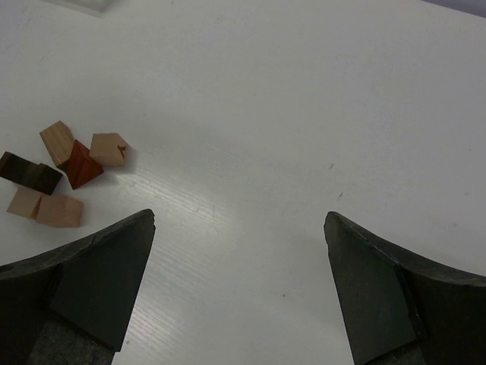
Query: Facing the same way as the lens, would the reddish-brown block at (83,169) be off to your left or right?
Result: left
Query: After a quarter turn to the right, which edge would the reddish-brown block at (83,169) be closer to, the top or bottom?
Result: top
